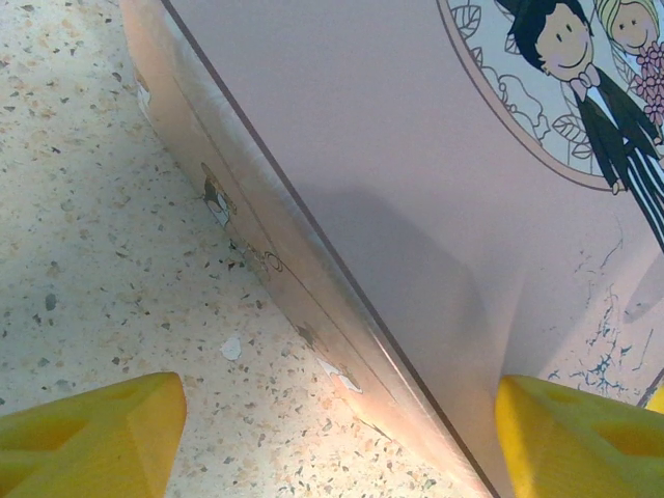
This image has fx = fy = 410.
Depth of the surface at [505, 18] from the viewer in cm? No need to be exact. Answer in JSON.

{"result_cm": 11}

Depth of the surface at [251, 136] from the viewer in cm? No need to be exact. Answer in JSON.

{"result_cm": 8}

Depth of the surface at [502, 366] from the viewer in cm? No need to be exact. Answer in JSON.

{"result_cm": 10}

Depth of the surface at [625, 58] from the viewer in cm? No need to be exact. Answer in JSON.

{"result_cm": 13}

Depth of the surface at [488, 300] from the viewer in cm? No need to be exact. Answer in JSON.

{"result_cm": 10}

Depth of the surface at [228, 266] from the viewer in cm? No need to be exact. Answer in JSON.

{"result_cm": 16}

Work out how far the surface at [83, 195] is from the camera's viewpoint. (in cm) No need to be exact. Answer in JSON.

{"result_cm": 14}

